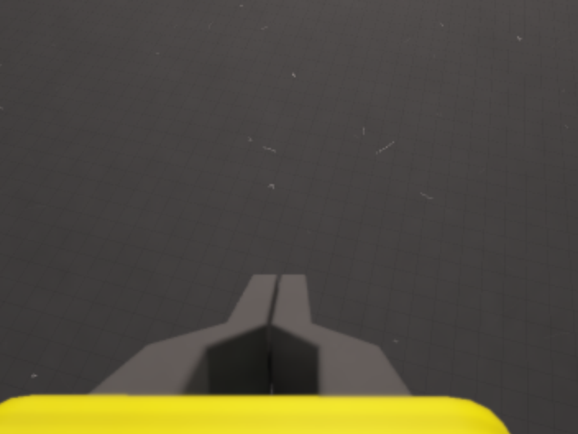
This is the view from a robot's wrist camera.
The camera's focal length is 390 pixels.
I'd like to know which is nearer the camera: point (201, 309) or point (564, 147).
point (201, 309)
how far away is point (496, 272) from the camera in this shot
25.4 centimetres
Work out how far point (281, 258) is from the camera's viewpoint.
26.7 centimetres
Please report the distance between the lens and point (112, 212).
29.3 centimetres
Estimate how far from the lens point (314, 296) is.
25.3 centimetres
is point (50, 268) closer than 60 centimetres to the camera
yes
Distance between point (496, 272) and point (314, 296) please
12.2 centimetres
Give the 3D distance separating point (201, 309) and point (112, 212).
10.3 centimetres
